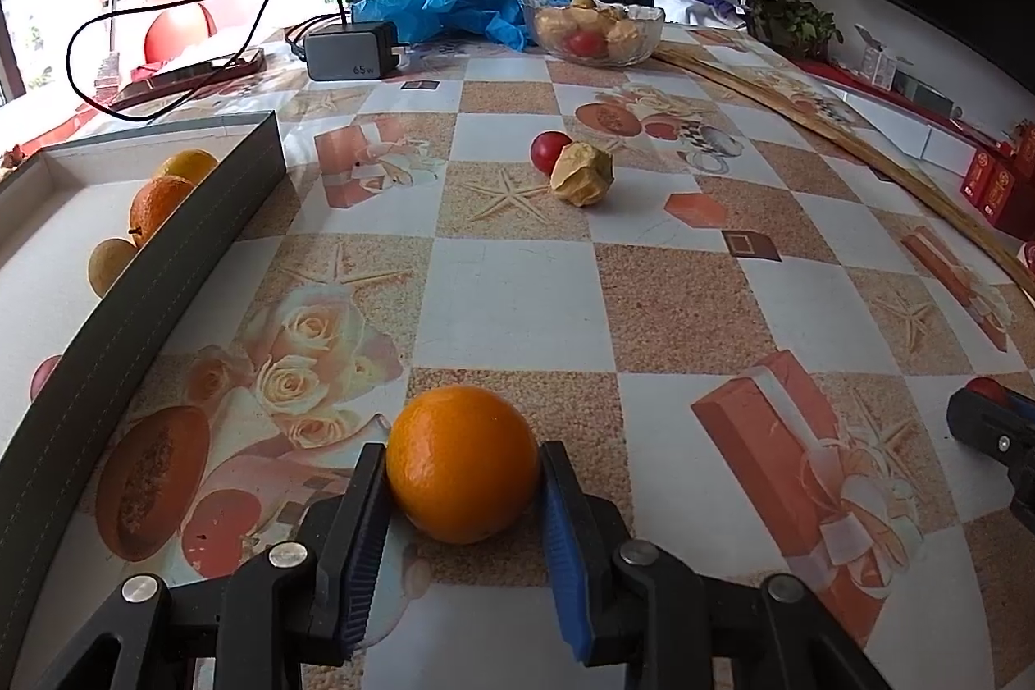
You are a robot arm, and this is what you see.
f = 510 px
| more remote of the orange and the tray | the tray |
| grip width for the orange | 31 millimetres |
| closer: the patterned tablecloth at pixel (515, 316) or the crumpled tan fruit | the patterned tablecloth |
